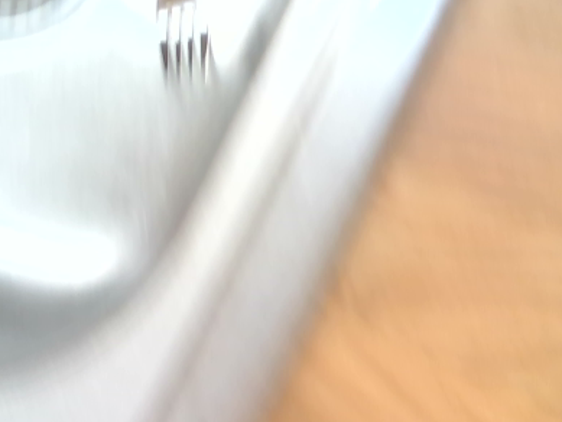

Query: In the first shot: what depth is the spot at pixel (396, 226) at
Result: Depth: 263 millimetres.
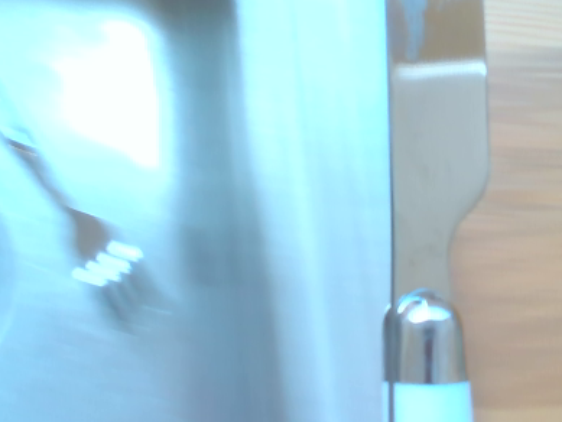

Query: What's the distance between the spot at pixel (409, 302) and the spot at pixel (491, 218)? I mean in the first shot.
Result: About 35 millimetres.
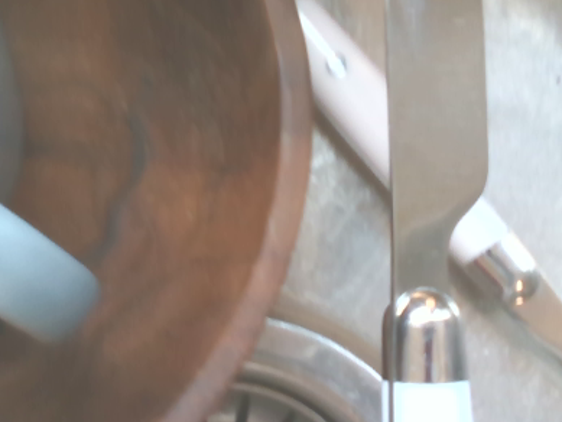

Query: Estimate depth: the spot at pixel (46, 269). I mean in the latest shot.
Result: 131 millimetres or so.
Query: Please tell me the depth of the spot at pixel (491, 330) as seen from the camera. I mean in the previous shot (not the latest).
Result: It's roughly 247 millimetres from the lens.
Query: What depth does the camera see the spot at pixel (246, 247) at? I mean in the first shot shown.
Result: Roughly 261 millimetres from the viewpoint.
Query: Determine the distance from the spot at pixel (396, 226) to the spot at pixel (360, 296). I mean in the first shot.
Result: It's about 24 millimetres.
